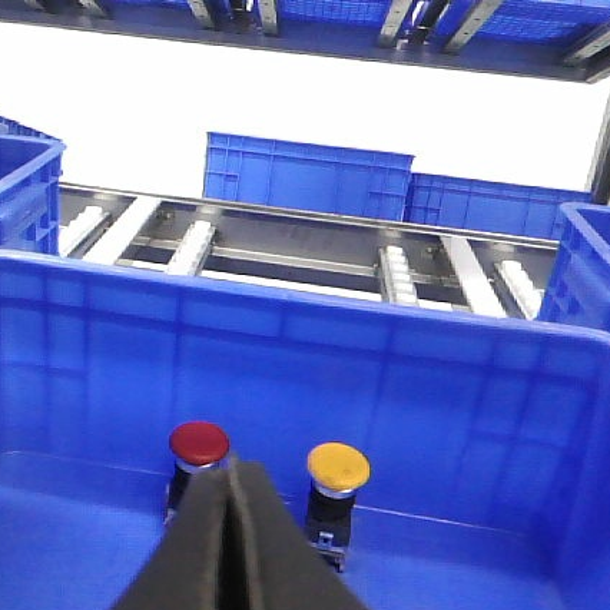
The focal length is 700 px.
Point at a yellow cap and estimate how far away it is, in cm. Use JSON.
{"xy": [338, 466], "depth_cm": 42.2}
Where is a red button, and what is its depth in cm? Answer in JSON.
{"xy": [198, 443], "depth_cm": 43.3}
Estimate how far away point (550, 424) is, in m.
0.45
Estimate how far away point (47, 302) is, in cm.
46.6
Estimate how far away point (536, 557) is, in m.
0.46
